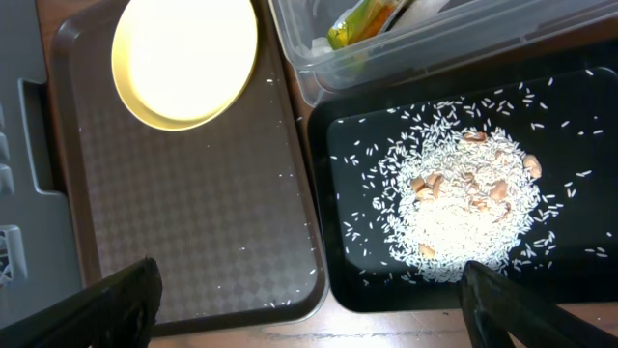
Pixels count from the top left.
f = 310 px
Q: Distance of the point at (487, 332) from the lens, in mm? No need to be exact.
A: 79 mm
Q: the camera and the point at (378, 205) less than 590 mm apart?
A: Yes
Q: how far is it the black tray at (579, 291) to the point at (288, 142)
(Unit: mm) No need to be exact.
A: 281 mm
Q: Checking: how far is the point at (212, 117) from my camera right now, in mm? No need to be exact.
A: 338 mm
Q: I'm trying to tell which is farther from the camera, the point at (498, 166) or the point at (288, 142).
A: The point at (288, 142)
